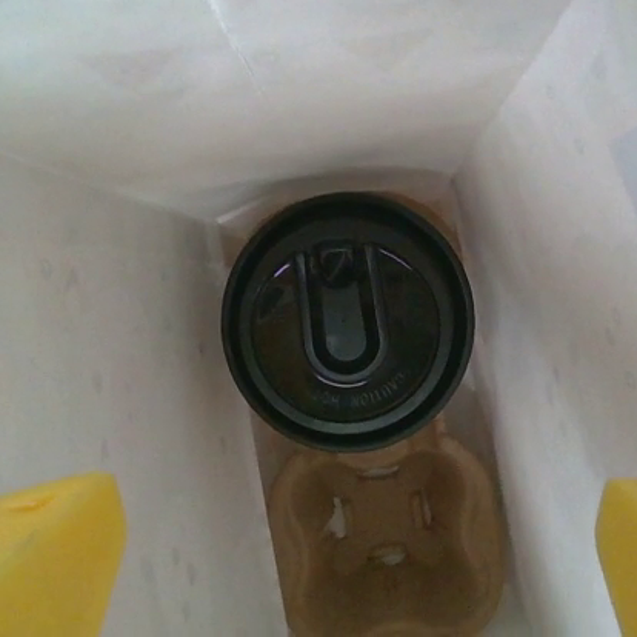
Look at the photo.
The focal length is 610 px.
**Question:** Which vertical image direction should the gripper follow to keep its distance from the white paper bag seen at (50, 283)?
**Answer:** down

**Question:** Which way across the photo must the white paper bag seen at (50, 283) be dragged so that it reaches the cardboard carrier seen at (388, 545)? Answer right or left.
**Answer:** right

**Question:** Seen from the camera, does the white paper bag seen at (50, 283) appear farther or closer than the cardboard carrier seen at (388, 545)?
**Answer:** closer

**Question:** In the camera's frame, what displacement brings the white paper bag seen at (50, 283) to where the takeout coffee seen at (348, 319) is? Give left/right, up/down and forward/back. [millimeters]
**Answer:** right: 66; down: 13; forward: 61

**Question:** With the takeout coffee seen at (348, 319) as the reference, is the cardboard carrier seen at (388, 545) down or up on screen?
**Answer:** down

